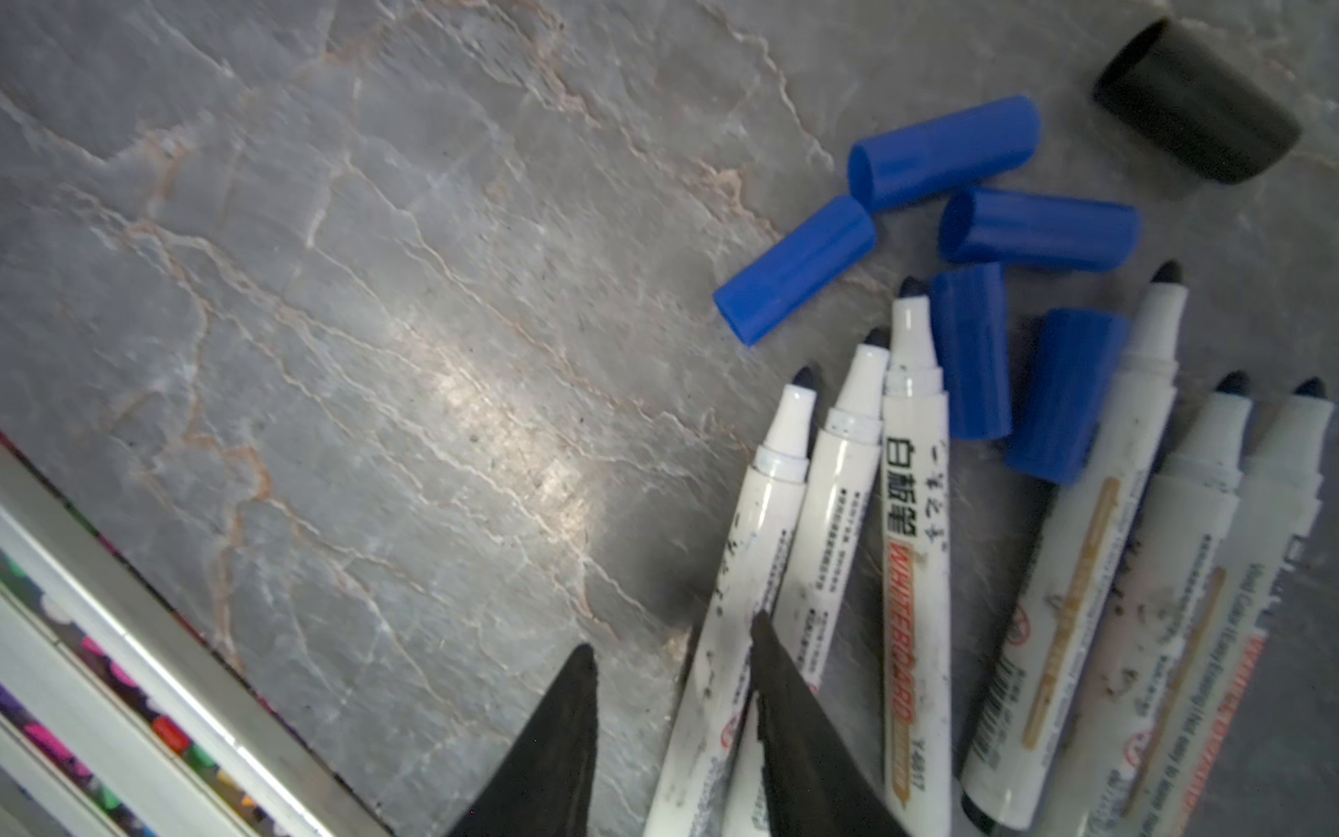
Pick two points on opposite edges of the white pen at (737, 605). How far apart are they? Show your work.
Physical size: about 1.1 cm
Edges: (709, 597), (758, 611)
Size in the image = sqrt((758 - 709)^2 + (611 - 597)^2) = 51 px
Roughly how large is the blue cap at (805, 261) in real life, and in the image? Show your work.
Physical size: about 3.5 cm
Edges: (727, 322), (867, 214)
Size in the image = sqrt((867 - 727)^2 + (322 - 214)^2) = 177 px
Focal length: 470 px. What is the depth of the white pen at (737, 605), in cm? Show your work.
Depth = focal length * physical size / size in the image = 470 * 1.1 / 51 = 10.1 cm
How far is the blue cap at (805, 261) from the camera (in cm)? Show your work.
Depth = focal length * physical size / size in the image = 470 * 3.5 / 177 = 9.3 cm
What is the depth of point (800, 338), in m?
0.110
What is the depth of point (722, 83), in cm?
10.4
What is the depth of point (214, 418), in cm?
11.7
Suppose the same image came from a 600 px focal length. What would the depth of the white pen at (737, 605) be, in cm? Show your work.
Depth = focal length * physical size / size in the image = 600 * 1.1 / 51 = 12.9 cm
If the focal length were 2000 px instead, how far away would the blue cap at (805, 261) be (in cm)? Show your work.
Depth = focal length * physical size / size in the image = 2000 * 3.5 / 177 = 39.5 cm
